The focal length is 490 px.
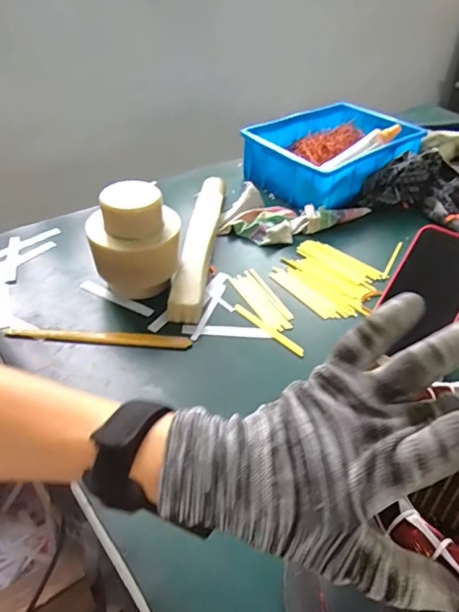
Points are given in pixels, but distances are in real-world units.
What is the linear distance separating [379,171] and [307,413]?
25.93 inches

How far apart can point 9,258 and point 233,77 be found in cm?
119.8

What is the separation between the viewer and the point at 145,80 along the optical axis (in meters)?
1.498

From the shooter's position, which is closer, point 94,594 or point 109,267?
point 109,267

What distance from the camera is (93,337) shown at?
0.554 metres

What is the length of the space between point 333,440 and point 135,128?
1583 mm

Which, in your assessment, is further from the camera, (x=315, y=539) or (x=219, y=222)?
(x=219, y=222)

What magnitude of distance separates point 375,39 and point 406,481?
5.636 feet

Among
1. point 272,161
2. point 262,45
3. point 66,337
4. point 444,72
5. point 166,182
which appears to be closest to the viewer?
point 66,337

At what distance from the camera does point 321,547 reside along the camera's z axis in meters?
0.223

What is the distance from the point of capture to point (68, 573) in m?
0.685

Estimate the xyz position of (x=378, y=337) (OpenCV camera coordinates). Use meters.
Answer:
(0.075, 0.016, 0.248)

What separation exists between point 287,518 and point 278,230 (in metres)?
0.552

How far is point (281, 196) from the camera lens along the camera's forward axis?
84.8 cm

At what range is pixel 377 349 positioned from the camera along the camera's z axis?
250 mm

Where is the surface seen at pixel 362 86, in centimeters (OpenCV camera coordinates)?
(45.6, -75.2, 168.8)

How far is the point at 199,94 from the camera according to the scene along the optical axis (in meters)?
1.604

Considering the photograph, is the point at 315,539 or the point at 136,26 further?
the point at 136,26

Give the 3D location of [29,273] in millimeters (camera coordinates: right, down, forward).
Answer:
(-265, -43, 646)

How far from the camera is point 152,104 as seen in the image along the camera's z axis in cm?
156.9

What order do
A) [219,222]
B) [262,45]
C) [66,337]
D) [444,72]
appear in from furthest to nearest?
[444,72] > [262,45] > [219,222] > [66,337]

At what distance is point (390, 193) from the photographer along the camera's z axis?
80.5cm

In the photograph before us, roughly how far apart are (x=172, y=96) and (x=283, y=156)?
93.0cm
